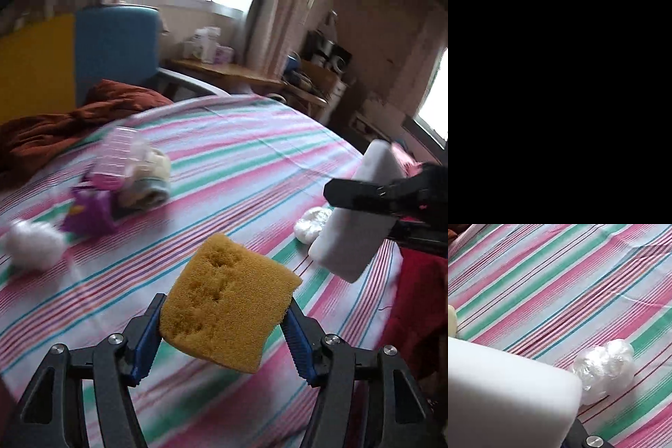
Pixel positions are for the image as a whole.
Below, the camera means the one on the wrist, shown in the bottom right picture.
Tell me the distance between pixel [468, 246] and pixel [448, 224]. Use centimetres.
24.7 cm
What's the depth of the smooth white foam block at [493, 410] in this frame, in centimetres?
6.3 cm
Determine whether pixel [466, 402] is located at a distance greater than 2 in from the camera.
Yes
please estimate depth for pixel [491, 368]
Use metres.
0.064 m
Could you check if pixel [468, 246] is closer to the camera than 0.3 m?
No
